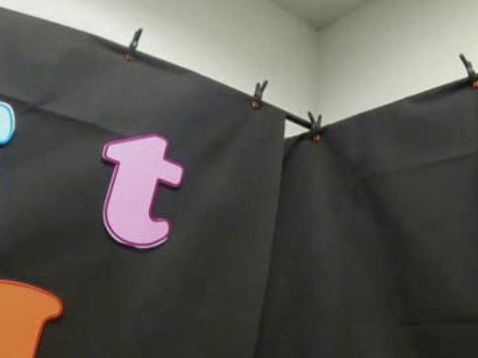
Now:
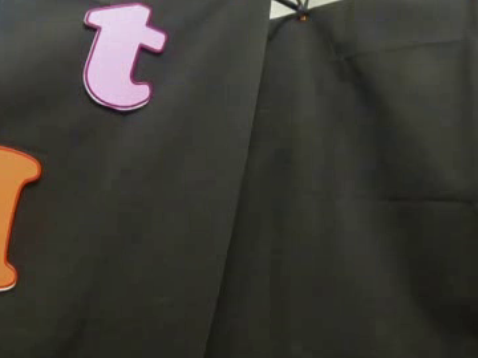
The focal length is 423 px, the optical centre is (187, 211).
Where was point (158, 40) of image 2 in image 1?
[176, 174]
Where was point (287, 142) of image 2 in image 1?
[305, 268]
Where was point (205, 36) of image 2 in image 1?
[221, 166]
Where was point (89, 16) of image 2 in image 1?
[107, 150]
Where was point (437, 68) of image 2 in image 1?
[451, 185]
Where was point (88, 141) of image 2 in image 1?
[108, 277]
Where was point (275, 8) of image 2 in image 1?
[289, 128]
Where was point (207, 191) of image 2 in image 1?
[227, 320]
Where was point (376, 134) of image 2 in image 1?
[393, 259]
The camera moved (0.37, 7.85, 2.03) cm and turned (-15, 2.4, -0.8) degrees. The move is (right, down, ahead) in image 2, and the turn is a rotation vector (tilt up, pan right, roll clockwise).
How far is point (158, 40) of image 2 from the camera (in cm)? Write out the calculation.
In image 1: (176, 174)
Lens distortion: too large to triangulate
Depth ≈ 77.5 cm
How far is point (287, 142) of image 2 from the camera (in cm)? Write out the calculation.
In image 1: (305, 268)
Lens distortion: too large to triangulate
Depth ≈ 89.5 cm
